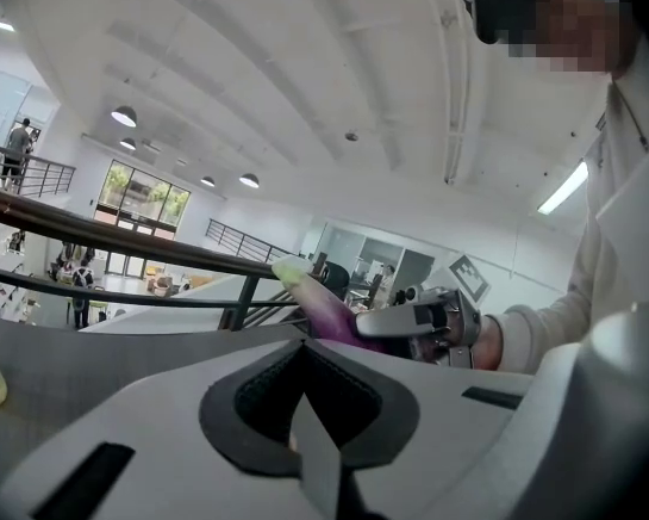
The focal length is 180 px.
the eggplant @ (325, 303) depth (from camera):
184mm
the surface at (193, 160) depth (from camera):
4771mm
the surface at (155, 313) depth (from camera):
1279mm
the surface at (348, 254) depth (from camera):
5295mm
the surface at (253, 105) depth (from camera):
2865mm
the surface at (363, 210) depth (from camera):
3824mm
